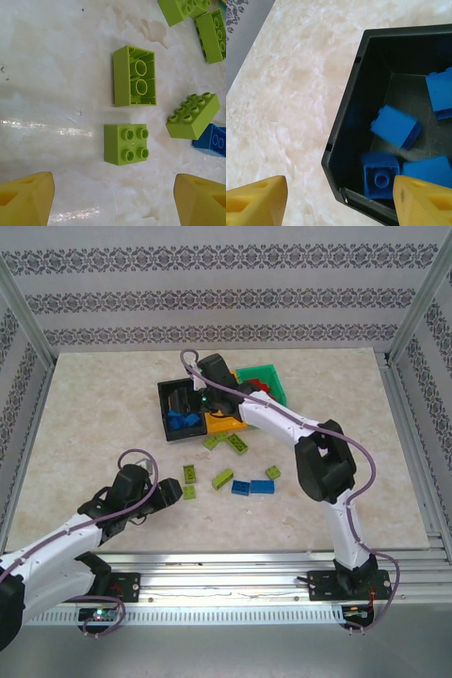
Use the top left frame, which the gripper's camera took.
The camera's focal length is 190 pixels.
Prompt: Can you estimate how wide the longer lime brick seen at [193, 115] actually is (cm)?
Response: 3.4

